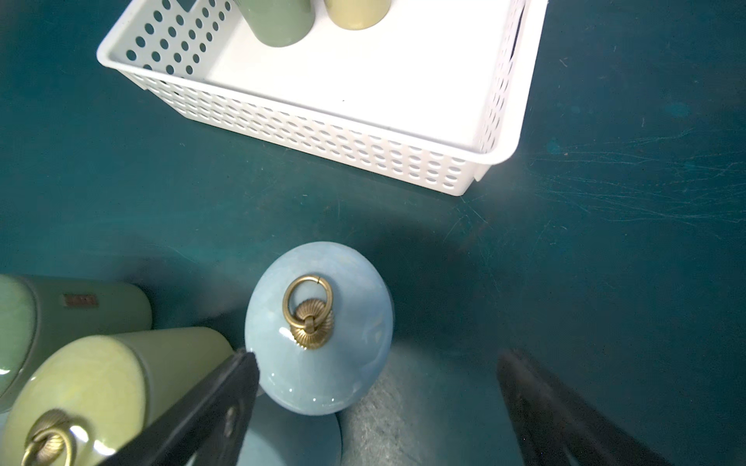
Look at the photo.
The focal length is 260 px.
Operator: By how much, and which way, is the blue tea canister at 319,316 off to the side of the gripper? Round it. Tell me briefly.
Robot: Looks like 3 cm to the left.
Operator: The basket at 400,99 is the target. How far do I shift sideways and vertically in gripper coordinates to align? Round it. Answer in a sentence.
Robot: The gripper should go 3 cm to the right and 7 cm up.
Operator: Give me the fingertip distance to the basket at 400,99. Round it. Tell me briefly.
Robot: Around 25 cm, I'd say.
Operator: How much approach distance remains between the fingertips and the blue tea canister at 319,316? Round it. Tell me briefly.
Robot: 3 cm along the approach axis.
